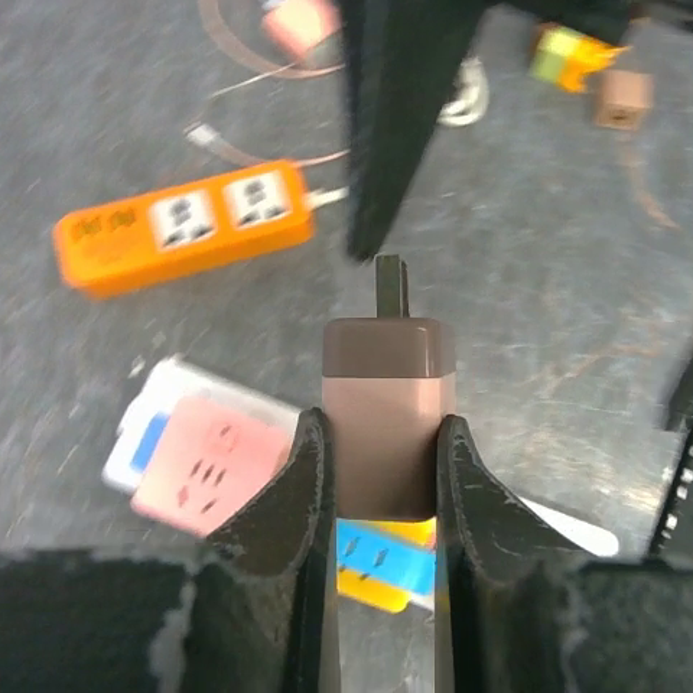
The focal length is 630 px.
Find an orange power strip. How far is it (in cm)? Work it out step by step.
Position in the image: (137, 241)
Edges: (59, 262), (304, 200)
Size in pixels = sqrt((304 - 59)^2 + (262 - 200)^2) = 253 px
Actual size: about 15.8 cm
Distance = focal length * actual size / size in pixels = 630 * 15.8 / 253 = 39.3 cm
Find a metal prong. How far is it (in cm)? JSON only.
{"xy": [389, 266], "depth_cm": 15.3}
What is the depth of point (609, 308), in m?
0.443
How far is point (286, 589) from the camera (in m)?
0.064
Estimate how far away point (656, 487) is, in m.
0.413
